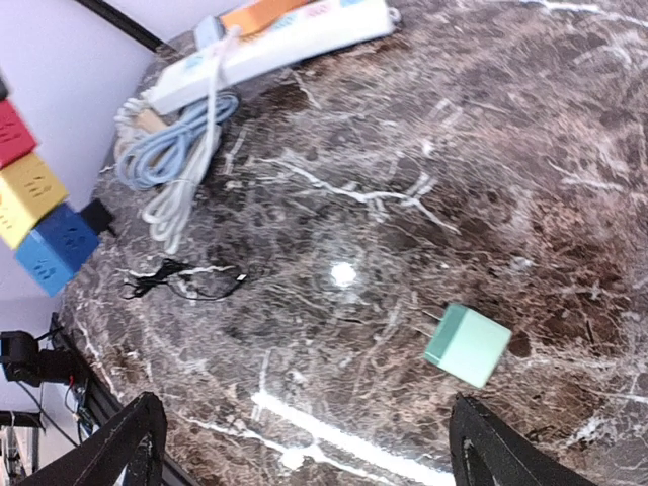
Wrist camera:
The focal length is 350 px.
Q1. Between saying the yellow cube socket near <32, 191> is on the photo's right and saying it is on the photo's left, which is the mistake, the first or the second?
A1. The first.

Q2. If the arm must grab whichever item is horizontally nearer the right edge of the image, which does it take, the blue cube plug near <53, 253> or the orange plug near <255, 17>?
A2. The orange plug.

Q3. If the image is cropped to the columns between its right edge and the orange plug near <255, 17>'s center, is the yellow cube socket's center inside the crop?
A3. No.

